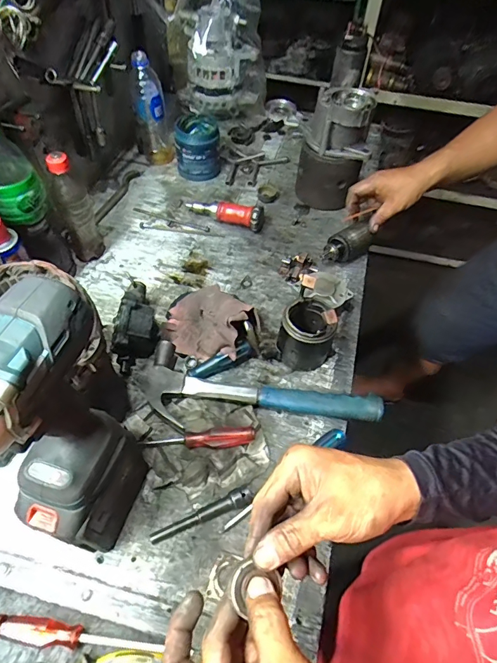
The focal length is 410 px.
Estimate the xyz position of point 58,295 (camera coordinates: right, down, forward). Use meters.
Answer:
(-0.129, -0.024, 0.280)

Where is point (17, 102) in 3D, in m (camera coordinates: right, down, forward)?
(-0.339, -0.336, 0.608)

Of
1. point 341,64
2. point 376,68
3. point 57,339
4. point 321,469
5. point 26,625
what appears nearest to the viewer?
point 57,339

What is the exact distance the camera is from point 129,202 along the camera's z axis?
0.867 metres

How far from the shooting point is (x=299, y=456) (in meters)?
0.324

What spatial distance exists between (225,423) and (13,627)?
32.0cm

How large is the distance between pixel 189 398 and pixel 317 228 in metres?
0.458

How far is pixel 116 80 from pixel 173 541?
0.818 m

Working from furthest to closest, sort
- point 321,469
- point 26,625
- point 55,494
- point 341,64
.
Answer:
1. point 341,64
2. point 26,625
3. point 55,494
4. point 321,469

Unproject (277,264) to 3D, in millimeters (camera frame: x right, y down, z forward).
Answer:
(54, -126, 782)

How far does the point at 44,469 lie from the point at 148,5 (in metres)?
0.969

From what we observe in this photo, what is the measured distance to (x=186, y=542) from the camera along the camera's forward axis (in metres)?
0.495

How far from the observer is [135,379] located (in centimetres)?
61.8

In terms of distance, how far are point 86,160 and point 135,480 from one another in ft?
2.065

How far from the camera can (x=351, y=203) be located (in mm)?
765

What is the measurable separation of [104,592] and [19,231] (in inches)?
19.69

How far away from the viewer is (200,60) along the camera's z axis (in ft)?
3.014

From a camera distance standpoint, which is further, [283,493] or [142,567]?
[142,567]

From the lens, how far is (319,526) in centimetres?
29.2

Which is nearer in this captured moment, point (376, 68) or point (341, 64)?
point (341, 64)

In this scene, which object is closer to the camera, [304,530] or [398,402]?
[304,530]

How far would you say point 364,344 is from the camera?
178.5 cm

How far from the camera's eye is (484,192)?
1.657 meters
